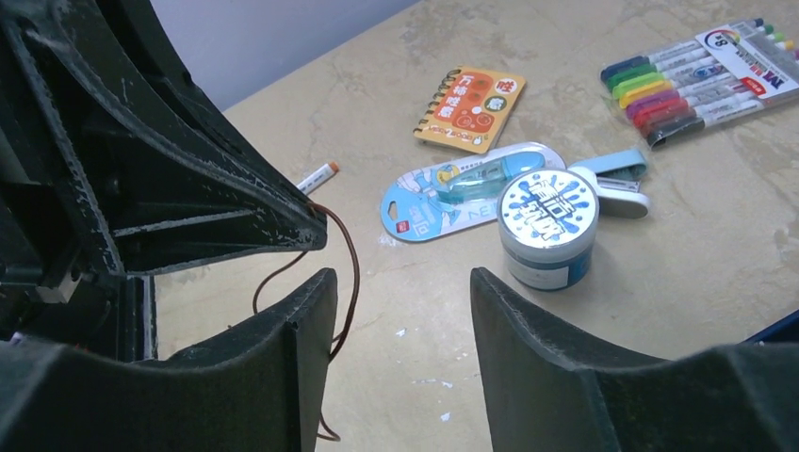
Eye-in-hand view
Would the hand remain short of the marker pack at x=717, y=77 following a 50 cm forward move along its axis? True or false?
false
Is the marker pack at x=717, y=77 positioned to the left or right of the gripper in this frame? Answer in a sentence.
The marker pack at x=717, y=77 lies to the gripper's right.
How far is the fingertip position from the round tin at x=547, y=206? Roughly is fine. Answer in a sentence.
The gap from the gripper tips to the round tin at x=547, y=206 is around 15 cm.
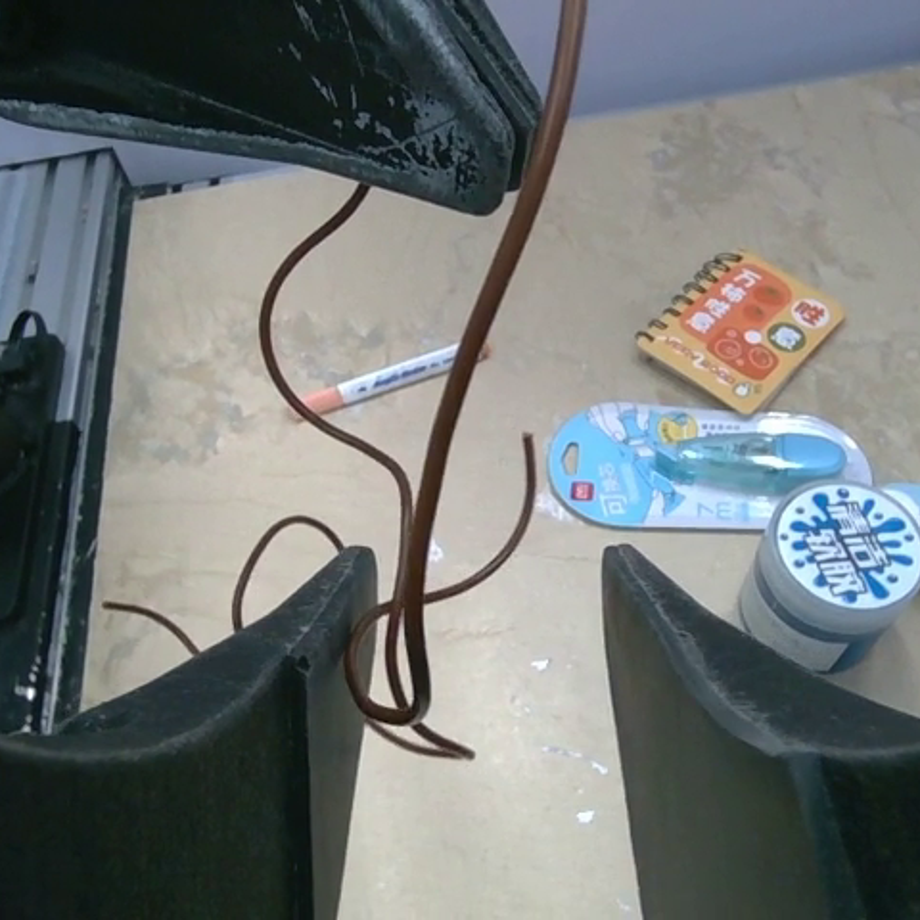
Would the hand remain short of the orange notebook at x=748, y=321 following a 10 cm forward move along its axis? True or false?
true
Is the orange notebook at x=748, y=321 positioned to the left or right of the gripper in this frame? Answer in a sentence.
The orange notebook at x=748, y=321 lies to the gripper's right.
